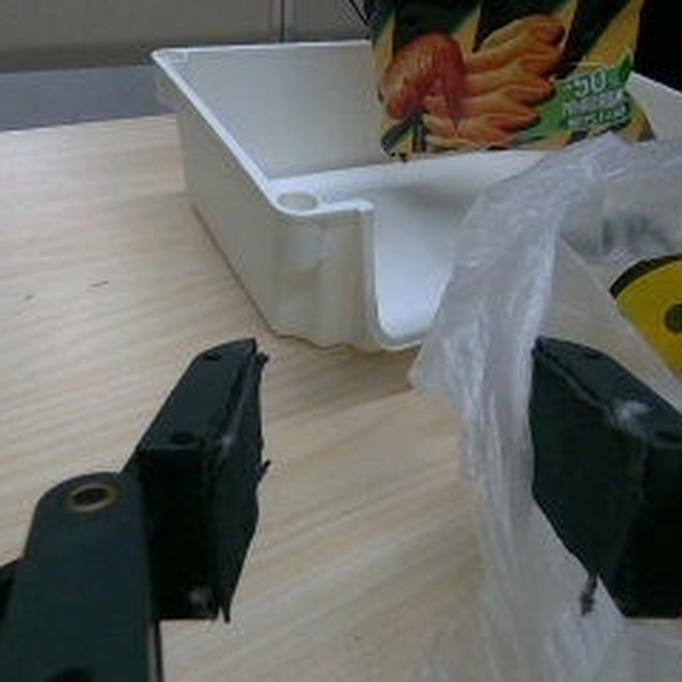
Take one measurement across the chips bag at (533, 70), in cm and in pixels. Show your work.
Physical size ~ 13.7 cm
Edges: (379, 80), (631, 65)
Size in pixels = sqrt((631 - 379)**2 + (80 - 65)**2) = 252 px
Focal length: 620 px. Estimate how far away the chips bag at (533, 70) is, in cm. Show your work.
Depth = focal length * physical size / size in pixels = 620 * 13.7 / 252 = 33.7 cm
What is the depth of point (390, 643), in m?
0.188
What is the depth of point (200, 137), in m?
0.296
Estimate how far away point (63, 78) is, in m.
2.074
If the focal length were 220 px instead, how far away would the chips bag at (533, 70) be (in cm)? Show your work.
Depth = focal length * physical size / size in pixels = 220 * 13.7 / 252 = 12.0 cm
